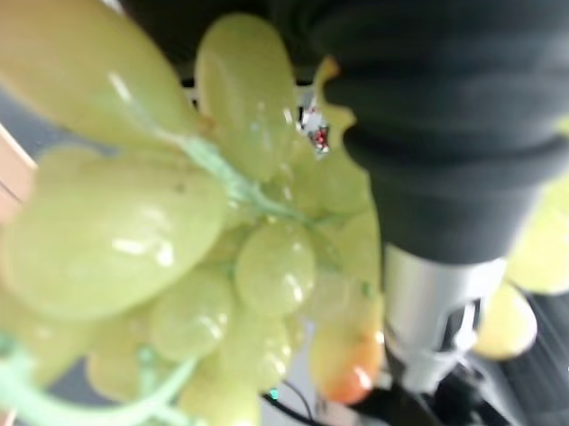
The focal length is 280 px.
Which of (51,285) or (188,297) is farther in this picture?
(188,297)

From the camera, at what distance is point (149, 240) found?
75 millimetres

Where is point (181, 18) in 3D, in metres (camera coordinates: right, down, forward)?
(-0.034, -0.064, 0.098)

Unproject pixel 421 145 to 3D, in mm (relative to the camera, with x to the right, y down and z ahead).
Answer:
(30, -15, 62)

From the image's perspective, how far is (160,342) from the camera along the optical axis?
0.104 meters

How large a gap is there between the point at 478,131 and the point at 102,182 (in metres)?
0.087

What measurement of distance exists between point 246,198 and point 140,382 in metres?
0.082

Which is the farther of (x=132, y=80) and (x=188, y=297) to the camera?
(x=188, y=297)

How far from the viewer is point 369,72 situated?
6.4 cm

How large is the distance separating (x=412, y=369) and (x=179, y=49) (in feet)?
0.504

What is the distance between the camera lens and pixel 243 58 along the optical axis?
0.299 feet

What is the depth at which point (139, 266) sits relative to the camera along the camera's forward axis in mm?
75

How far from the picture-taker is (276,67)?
9.6cm

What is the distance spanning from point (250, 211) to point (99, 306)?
2.52 inches

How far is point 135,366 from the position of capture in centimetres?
10.7

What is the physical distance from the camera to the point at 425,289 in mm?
87

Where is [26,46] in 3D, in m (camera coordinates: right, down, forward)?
(-0.057, -0.037, 0.065)

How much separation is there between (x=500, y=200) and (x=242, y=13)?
0.091 meters

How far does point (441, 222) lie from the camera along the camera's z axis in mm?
71

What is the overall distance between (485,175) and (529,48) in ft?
0.077
